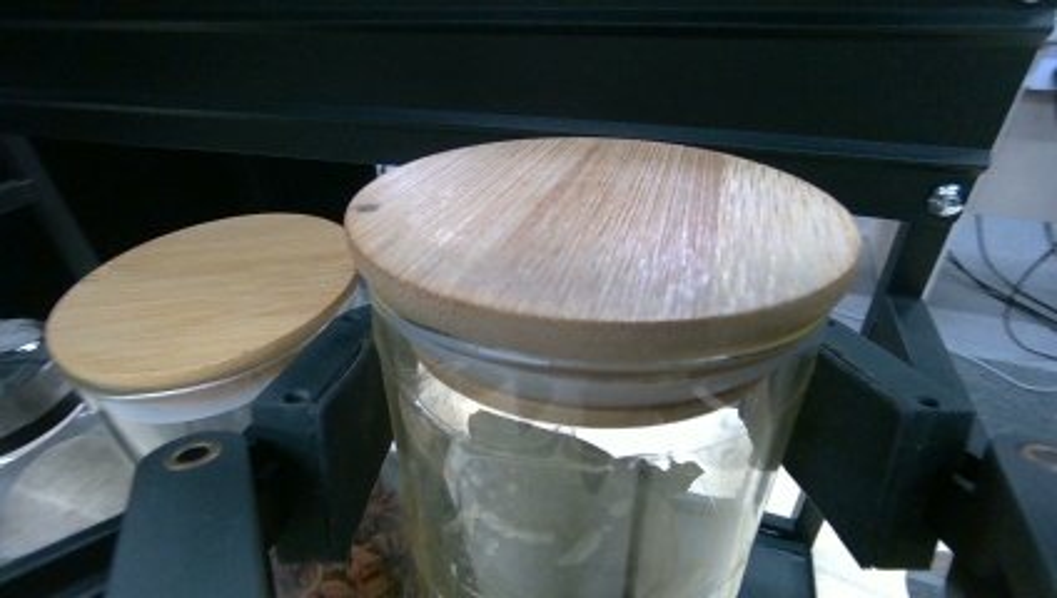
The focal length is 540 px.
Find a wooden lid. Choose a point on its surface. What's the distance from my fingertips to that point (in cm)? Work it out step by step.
Where the fingertips would meet: at (570, 330), depth ≈ 11.2 cm
Wooden lid: at (597, 250), depth ≈ 5.7 cm
Ahead = object depth - fingertip depth = 5.7 - 11.2 = -5.5 cm
Right of the fingertips ≈ -0.2 cm
Down from the fingertips ≈ -1.2 cm
Distance = √(ahead² + right² + down²) = √((-5.5)² + (-0.2)² + (-1.2)²) = 5.6 cm
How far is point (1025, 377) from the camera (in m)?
1.24
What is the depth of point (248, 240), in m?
0.14
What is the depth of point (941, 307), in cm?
143.8
